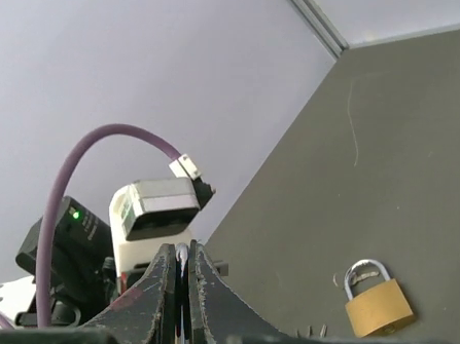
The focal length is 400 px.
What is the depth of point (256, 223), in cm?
73.0
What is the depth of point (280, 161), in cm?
79.4
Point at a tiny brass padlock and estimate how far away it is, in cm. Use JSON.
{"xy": [379, 311], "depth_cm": 43.6}
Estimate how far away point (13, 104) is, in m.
0.685
